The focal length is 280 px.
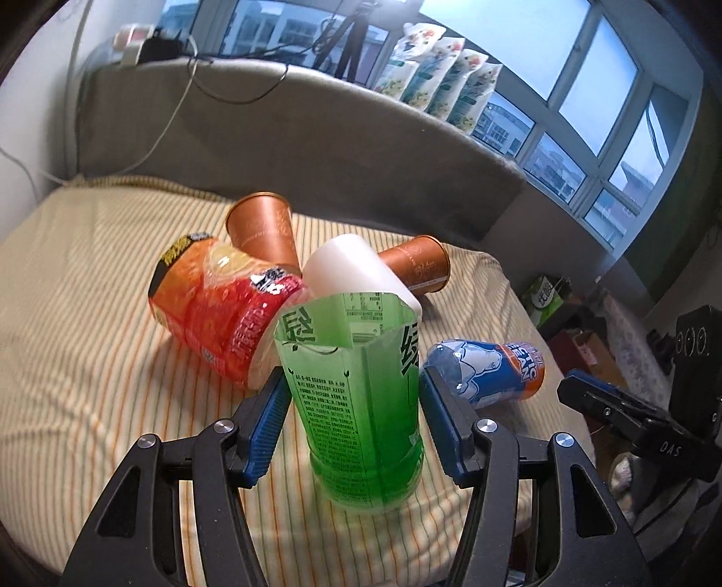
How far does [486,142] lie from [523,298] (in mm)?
927

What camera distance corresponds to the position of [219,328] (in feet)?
0.458

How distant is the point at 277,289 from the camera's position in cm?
15.3

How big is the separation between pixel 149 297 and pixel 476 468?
0.656 ft

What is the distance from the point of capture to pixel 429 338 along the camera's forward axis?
29.4cm

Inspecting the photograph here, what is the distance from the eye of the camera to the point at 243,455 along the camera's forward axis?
0.070 m

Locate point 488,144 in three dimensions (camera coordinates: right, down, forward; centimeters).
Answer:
(68.4, -80.7, 114.7)

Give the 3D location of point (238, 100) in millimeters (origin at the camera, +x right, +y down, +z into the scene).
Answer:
(-160, -271, 277)

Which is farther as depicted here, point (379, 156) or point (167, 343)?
point (379, 156)

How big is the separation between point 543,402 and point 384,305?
0.983 feet

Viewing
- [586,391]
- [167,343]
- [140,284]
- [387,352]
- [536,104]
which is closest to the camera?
[387,352]

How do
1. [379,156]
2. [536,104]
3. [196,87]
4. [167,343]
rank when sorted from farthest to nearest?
[536,104] → [379,156] → [196,87] → [167,343]

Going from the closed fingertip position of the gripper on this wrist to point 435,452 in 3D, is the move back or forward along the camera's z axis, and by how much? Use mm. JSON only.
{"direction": "forward", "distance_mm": 67}

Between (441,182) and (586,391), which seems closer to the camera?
(586,391)

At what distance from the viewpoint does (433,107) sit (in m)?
0.495

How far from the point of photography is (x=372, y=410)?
97 millimetres

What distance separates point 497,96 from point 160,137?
139.6cm

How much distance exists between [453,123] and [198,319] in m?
0.654

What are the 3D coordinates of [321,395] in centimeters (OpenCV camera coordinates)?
(-1.3, 3.5, 9.8)

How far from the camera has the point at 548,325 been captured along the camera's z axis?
66.3cm

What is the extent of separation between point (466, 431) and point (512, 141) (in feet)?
5.221

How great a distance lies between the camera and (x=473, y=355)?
197 mm

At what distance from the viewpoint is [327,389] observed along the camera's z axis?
9.5 centimetres

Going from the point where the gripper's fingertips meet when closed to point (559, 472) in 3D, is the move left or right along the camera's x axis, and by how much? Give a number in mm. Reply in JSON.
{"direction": "right", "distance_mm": 57}

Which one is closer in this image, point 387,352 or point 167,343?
point 387,352

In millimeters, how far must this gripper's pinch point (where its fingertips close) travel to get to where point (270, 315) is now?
55

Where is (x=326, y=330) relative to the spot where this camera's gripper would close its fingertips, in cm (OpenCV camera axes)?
(-1.4, -2.1, 0.2)
